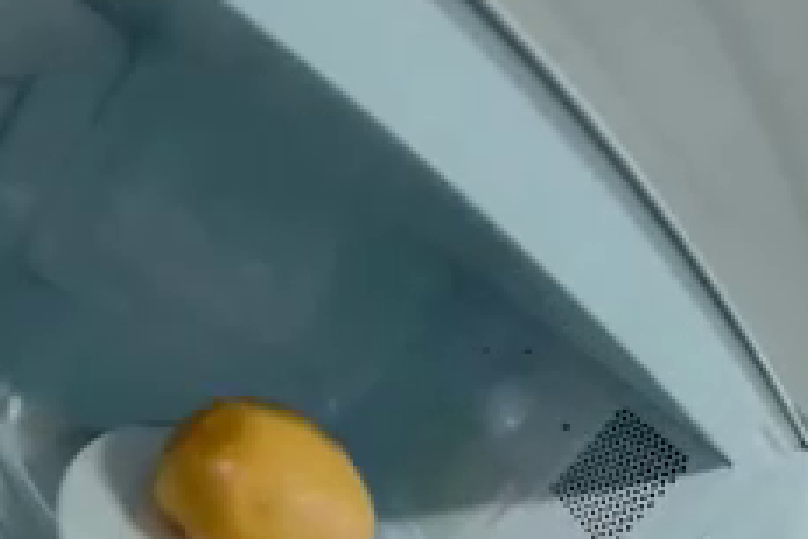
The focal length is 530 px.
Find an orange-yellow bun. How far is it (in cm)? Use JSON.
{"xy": [260, 491], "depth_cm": 17.7}
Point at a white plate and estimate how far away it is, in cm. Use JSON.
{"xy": [103, 498], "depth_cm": 18.3}
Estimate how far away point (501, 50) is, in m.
0.092
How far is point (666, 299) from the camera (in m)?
0.131
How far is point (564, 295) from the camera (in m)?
0.129
